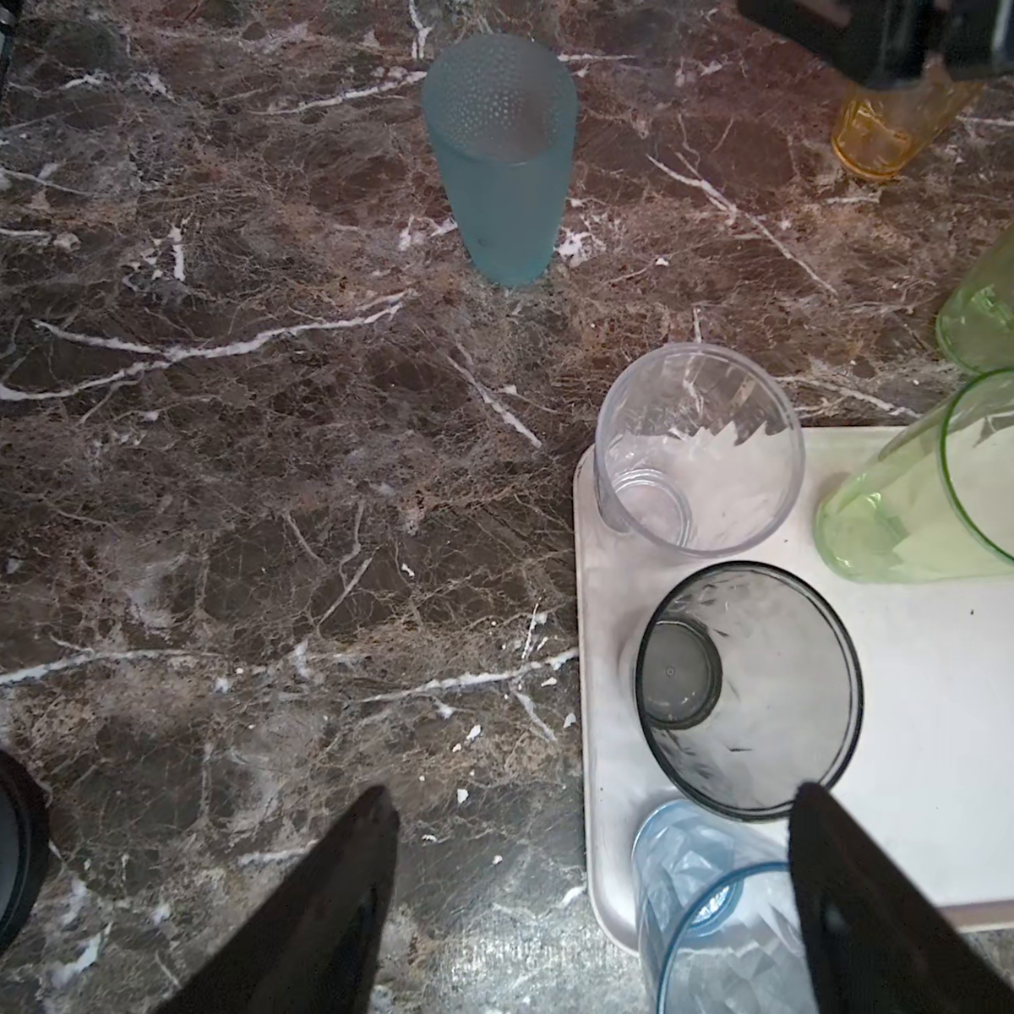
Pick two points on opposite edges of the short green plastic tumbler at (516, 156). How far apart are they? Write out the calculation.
Physical size ≈ 7.1 cm
Edge pixels: (440, 172), (573, 145)
Size in pixels = sqrt((573 - 440)^2 + (172 - 145)^2) = 136 px
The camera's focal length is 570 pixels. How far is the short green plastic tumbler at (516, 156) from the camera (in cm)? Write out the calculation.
Depth = focal length * physical size / size in pixels = 570 * 7.1 / 136 = 29.8 cm
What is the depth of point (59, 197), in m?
0.381
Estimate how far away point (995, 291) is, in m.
0.340
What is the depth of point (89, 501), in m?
0.336
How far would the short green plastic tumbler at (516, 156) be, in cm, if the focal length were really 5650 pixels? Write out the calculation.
Depth = focal length * physical size / size in pixels = 5650 * 7.1 / 136 = 295.0 cm
